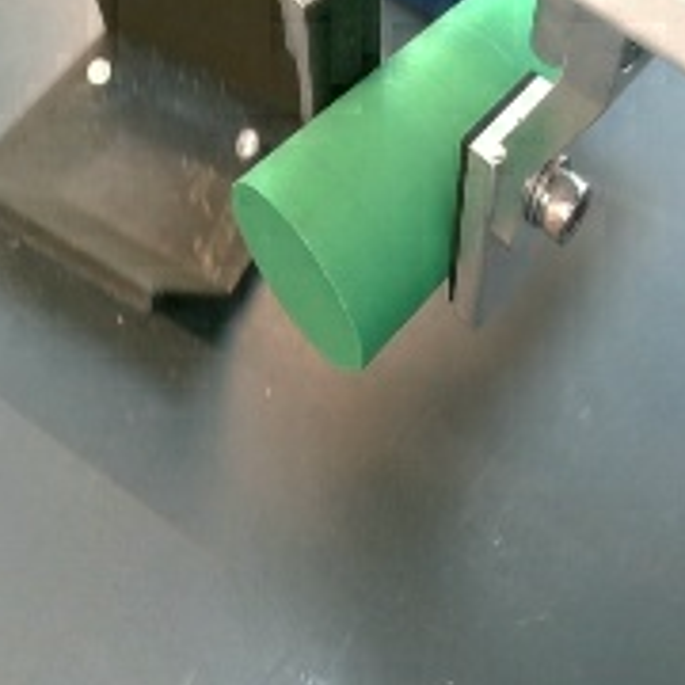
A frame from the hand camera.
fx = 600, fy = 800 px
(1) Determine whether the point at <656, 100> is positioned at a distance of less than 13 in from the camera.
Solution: yes
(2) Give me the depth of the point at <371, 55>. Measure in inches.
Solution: about 5.5 in
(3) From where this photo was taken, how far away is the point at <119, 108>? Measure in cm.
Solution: about 25.0 cm
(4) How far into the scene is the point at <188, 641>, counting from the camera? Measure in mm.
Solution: about 164 mm
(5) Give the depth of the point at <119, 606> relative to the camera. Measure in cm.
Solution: about 16.9 cm
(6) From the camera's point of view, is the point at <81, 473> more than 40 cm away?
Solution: no
